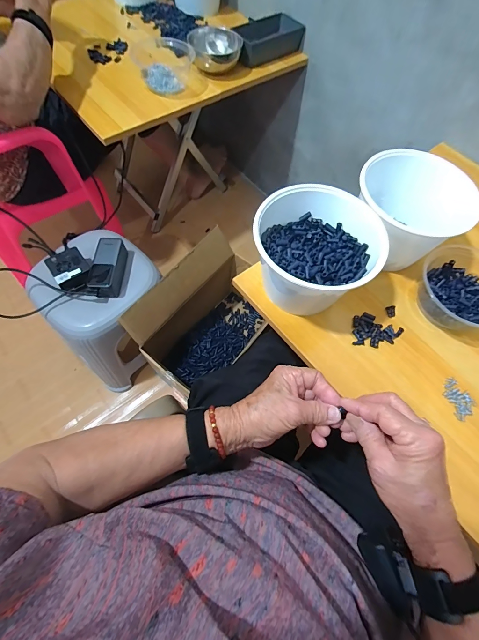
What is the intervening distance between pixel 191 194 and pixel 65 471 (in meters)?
1.135

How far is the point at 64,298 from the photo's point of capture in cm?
65.7

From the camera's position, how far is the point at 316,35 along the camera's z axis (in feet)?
2.438

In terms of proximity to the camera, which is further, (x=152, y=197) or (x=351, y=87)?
(x=152, y=197)

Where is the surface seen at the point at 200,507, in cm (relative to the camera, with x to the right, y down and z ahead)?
(-3.9, 19.1, 30.8)

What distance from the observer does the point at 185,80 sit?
700 mm

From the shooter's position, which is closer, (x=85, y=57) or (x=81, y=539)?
(x=81, y=539)

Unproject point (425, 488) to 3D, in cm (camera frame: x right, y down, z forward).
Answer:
(16.4, 14.8, 26.6)

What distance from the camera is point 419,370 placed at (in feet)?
1.409

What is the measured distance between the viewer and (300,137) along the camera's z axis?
98.0 cm

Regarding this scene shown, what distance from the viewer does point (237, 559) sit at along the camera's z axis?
0.793 ft

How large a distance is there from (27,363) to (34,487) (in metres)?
0.802

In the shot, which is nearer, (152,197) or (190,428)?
(190,428)

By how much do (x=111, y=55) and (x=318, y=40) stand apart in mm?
508

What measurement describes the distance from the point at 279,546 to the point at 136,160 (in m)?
1.262

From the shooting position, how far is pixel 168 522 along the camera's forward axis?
0.836 feet

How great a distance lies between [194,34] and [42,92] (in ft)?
1.208

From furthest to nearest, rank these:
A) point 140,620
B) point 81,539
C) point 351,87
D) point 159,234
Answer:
1. point 159,234
2. point 351,87
3. point 81,539
4. point 140,620

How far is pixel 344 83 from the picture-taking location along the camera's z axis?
2.454 feet

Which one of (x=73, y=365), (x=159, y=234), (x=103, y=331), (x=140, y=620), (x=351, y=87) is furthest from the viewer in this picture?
(x=159, y=234)

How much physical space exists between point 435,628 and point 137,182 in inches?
53.76

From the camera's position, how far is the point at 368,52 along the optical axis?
67.0 centimetres

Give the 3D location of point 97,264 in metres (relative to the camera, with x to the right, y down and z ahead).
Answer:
(-0.313, -0.123, 0.665)
